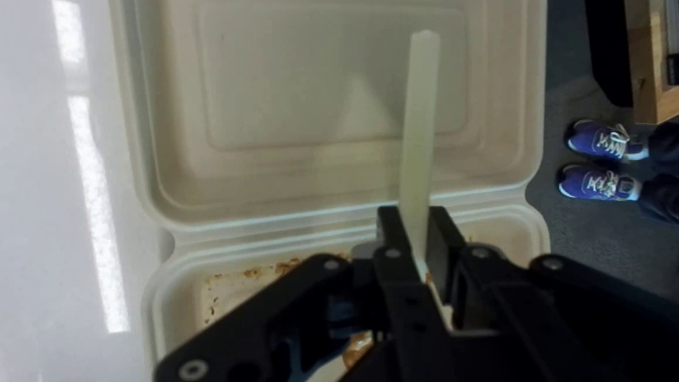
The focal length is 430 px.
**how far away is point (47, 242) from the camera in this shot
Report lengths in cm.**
Point (47, 242) sits about 20.9 cm away.

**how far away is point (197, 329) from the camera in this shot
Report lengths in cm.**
Point (197, 329) sits about 24.4 cm away.

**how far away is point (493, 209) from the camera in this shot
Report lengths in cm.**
Point (493, 209) sits about 26.6 cm away.

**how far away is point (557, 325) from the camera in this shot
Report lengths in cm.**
Point (557, 325) sits about 9.0 cm away.

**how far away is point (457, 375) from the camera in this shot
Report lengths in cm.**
Point (457, 375) sits about 7.4 cm away.

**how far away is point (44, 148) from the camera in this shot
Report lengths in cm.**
Point (44, 148) sits about 20.0 cm away.

